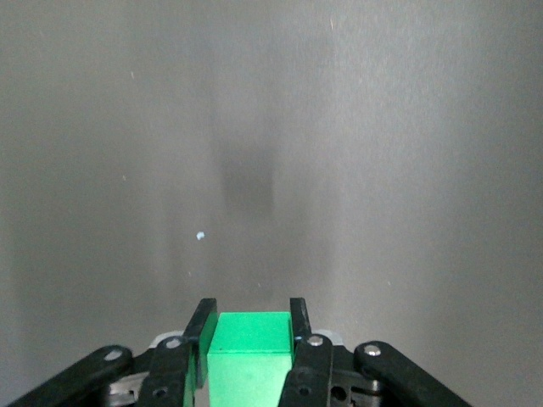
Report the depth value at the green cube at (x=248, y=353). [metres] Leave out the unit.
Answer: 0.126
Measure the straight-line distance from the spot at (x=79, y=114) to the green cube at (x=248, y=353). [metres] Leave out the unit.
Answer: 0.220
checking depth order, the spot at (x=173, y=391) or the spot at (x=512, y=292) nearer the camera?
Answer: spot at (x=173, y=391)
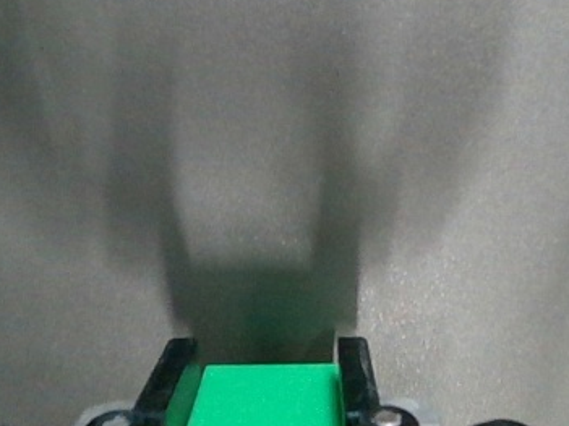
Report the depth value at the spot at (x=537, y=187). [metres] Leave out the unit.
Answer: 0.155
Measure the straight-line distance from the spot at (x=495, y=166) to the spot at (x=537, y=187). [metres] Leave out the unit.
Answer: 0.012
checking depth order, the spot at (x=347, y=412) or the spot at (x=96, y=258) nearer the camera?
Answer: spot at (x=347, y=412)
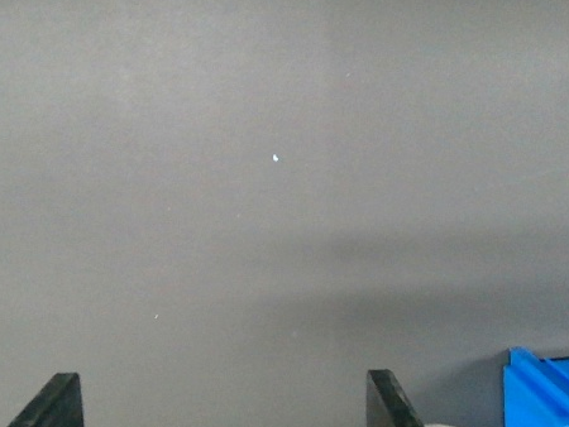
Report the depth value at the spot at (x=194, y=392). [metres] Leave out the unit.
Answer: 0.569
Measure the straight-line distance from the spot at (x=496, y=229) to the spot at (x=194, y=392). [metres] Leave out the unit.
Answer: 0.391
